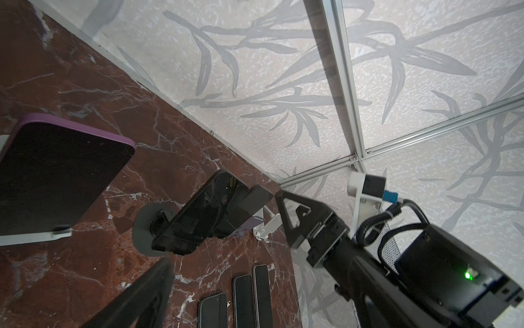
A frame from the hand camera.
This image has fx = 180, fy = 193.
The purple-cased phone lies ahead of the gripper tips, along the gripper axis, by 72mm.
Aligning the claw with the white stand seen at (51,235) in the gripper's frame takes 229mm left and 69mm down.
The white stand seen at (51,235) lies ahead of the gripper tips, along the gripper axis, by 89mm.
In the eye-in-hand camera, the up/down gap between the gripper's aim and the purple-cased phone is 26mm up.
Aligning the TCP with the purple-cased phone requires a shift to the left.
